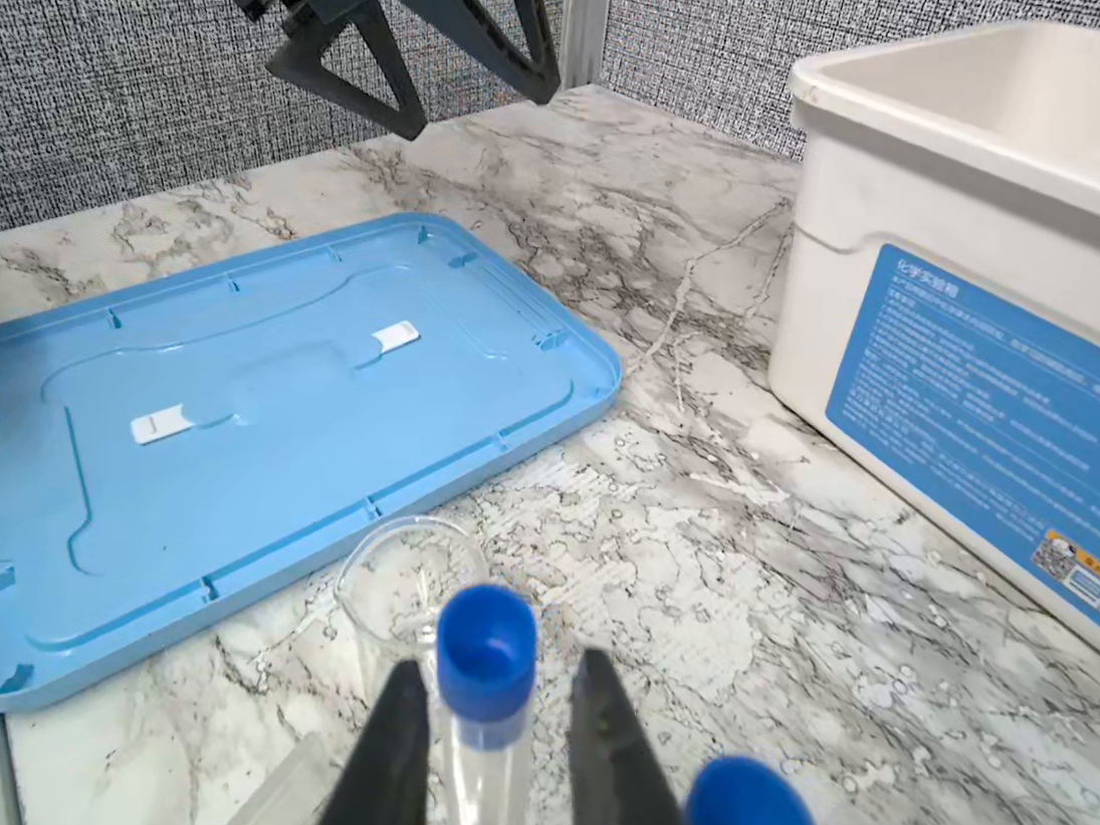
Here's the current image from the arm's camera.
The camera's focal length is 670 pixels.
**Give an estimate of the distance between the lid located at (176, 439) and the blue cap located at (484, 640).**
0.296 meters

